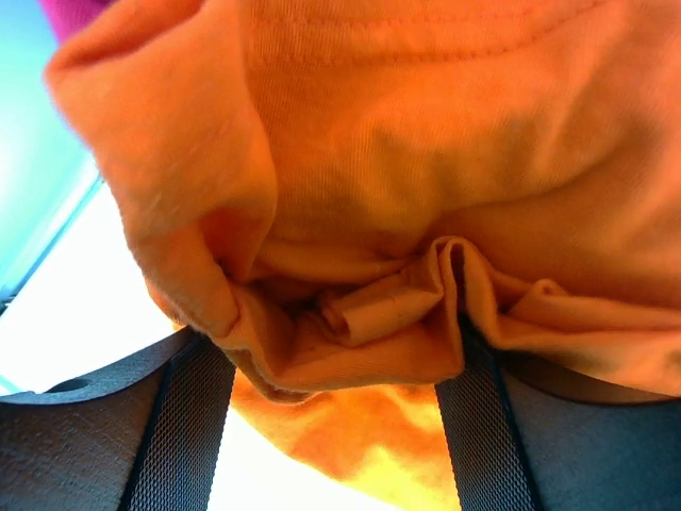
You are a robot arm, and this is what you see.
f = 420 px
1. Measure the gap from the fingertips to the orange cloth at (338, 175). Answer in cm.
~7.2 cm
